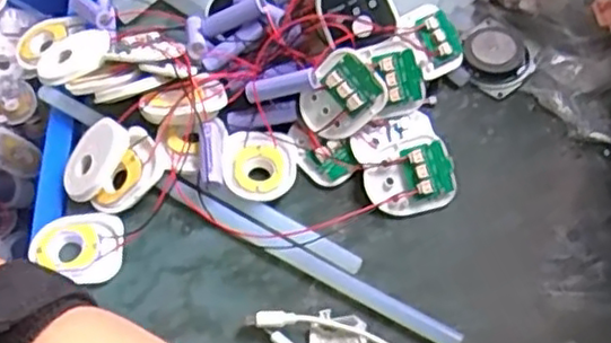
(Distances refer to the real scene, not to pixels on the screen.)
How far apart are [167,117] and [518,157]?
24.3 centimetres

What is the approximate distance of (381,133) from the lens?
504 millimetres

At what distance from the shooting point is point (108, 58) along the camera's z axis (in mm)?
533

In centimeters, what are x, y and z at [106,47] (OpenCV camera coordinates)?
(-14.9, -9.3, 55.4)

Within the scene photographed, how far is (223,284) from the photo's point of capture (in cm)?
46.7

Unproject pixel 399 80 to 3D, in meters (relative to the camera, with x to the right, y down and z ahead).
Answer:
(0.063, -0.061, 0.495)

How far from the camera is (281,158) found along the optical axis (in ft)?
1.652

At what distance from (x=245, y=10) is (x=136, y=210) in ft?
0.530

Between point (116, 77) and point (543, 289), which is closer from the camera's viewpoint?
point (543, 289)

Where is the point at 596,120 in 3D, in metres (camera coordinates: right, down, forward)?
(0.205, -0.036, 0.513)

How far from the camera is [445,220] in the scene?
48.3 centimetres

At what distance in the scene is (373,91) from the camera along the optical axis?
1.593 ft

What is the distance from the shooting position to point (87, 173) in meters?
0.493

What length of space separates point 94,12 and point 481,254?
345mm

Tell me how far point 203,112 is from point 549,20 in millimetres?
268

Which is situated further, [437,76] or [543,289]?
[437,76]

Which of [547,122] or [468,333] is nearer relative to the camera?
[468,333]

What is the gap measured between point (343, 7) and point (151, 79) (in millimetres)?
143

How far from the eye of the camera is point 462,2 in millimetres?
561

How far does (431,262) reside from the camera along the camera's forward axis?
18.34 inches

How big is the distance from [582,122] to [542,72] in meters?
0.048
